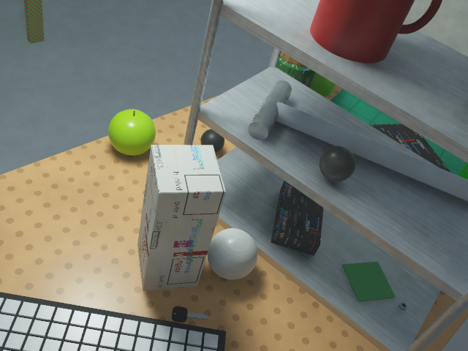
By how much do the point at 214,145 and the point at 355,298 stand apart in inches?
12.59

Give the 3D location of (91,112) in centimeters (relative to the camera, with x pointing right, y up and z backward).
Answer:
(-57.5, 25.5, -196.4)

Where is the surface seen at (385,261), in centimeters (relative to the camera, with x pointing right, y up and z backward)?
(22.2, -12.6, -71.9)

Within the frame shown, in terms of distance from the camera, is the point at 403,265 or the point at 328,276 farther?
the point at 403,265

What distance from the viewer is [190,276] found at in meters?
0.611

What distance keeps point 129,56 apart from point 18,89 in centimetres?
54.3

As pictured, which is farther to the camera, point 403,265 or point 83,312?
point 403,265

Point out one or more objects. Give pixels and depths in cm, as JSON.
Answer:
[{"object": "ball", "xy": [232, 254], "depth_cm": 60.9}, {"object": "box", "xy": [297, 221], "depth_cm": 69.8}]

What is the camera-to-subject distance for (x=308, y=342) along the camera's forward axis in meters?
0.613

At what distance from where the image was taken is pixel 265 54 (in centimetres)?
258.8

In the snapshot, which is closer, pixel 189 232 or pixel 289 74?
pixel 189 232

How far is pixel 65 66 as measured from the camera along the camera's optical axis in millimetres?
2135

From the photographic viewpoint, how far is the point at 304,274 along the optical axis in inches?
26.36

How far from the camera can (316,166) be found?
604mm

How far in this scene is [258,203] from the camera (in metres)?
0.744

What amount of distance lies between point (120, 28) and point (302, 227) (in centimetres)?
205.2

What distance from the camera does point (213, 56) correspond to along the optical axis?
246.0 cm

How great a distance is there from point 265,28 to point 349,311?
378 mm
